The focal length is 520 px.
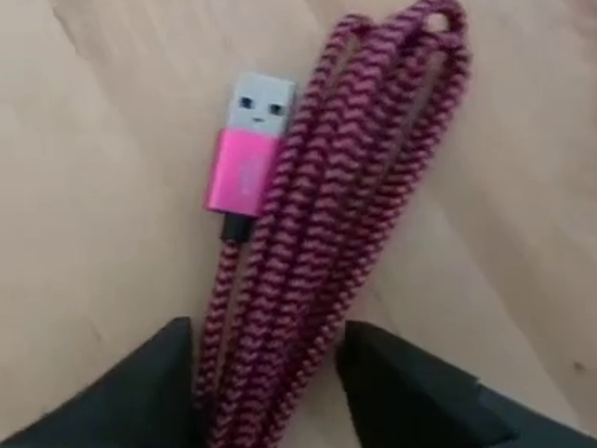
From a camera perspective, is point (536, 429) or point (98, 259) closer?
point (536, 429)

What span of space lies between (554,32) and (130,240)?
0.084 metres

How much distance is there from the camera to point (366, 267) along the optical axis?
0.090 m

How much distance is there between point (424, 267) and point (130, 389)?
0.177 ft

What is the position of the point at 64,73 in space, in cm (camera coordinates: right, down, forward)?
(-4.4, -2.8, 9.4)

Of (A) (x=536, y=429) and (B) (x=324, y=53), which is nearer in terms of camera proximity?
(A) (x=536, y=429)

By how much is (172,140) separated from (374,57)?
0.125ft

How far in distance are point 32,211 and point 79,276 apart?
1.6 cm

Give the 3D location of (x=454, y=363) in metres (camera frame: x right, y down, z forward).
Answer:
(0.028, 0.026, 0.099)

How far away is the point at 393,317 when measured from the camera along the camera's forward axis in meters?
0.096

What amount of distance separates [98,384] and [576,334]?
0.085m

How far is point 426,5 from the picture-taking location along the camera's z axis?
0.090 meters

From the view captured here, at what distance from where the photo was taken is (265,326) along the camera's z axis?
0.089m

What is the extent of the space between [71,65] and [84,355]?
5.6 cm

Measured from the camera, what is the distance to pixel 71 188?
97 millimetres

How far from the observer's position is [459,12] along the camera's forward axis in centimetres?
9.5

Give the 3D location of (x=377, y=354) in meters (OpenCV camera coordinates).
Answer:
(0.013, 0.022, 0.089)

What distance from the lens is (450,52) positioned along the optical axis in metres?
0.091

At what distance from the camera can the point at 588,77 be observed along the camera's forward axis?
10.0 centimetres

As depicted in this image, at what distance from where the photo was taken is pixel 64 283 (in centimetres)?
9.7

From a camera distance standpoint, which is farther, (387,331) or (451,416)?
(387,331)
